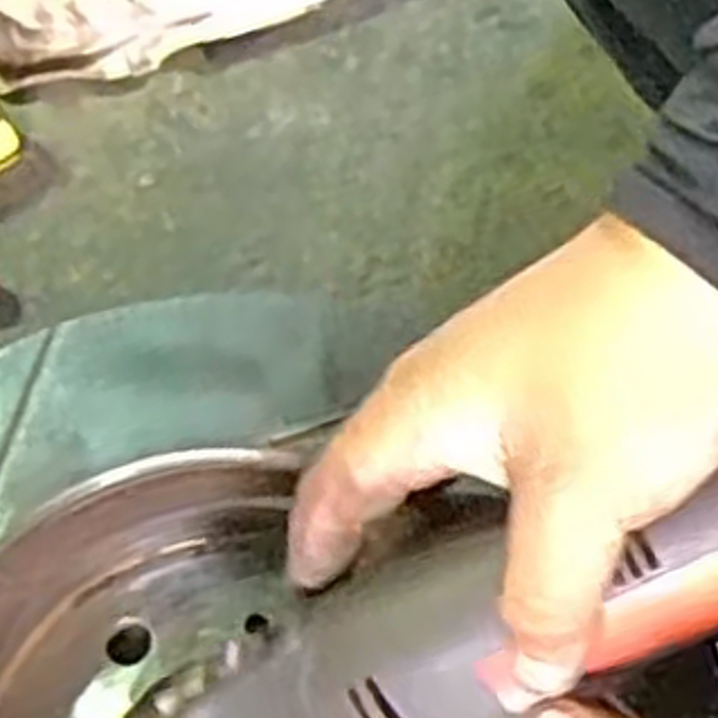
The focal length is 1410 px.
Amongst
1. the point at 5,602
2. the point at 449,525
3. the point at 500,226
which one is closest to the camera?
the point at 449,525

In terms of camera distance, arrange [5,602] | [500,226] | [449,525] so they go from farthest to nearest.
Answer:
[500,226] → [5,602] → [449,525]

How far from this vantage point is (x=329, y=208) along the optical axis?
470mm

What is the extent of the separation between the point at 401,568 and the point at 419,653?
0.073ft

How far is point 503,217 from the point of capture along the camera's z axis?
45.9cm

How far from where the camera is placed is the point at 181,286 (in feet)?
1.525

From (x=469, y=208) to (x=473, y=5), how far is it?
8.6cm

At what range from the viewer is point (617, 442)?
0.269 metres

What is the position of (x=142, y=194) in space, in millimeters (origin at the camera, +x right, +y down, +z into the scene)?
(-70, -54, 478)

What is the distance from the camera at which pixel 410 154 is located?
479 millimetres

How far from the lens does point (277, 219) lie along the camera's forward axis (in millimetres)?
469

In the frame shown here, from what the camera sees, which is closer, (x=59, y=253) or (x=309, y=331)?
(x=309, y=331)

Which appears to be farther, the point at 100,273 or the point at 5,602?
the point at 100,273

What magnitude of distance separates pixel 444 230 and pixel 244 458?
4.57 inches

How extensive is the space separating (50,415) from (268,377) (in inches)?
2.32

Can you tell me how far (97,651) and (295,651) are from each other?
99mm

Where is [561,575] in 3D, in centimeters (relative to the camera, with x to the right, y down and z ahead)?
(4.0, 4.3, 27.8)

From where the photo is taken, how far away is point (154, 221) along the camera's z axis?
18.63 inches

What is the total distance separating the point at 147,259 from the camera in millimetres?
469

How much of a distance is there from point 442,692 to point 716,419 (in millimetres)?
93

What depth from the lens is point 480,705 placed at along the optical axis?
31.4cm

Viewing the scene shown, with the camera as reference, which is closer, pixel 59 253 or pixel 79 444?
pixel 79 444

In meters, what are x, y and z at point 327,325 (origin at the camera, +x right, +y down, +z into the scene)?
(-0.009, -0.009, 0.401)
